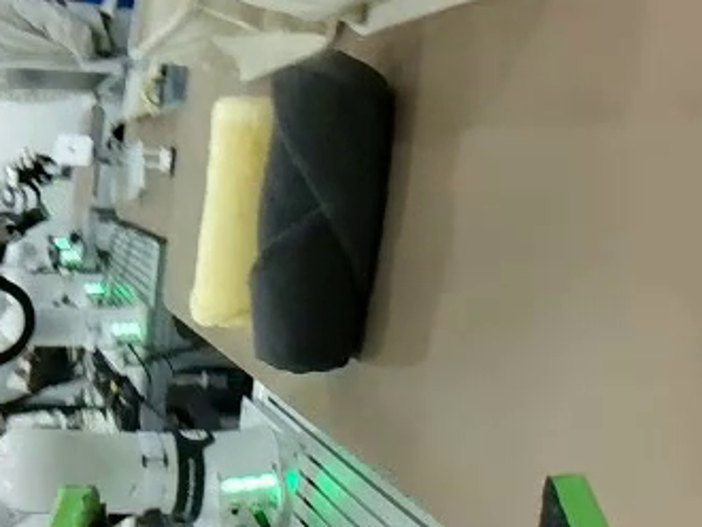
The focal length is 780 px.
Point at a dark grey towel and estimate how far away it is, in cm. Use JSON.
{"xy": [322, 207], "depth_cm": 50.6}
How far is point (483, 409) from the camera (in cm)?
41.8
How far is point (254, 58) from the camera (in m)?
0.760
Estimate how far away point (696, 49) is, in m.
0.291
